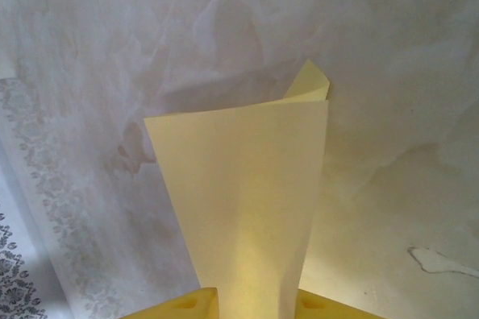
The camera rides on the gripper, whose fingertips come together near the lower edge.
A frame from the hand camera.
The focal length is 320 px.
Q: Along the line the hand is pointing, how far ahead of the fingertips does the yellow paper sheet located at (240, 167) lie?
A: ~4.0 cm
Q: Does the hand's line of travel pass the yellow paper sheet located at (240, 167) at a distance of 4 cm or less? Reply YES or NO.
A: YES
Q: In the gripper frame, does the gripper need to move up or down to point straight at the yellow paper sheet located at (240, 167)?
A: up
